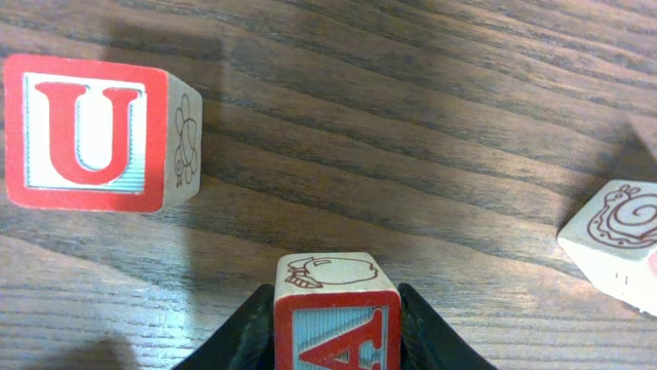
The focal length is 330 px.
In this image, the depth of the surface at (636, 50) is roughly 11.4 cm.
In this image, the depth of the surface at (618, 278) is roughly 10.3 cm.
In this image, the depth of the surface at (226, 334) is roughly 6.8 cm.
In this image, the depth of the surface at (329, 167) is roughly 10.5 cm.
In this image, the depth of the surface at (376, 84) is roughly 10.4 cm.
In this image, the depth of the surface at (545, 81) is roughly 11.1 cm.
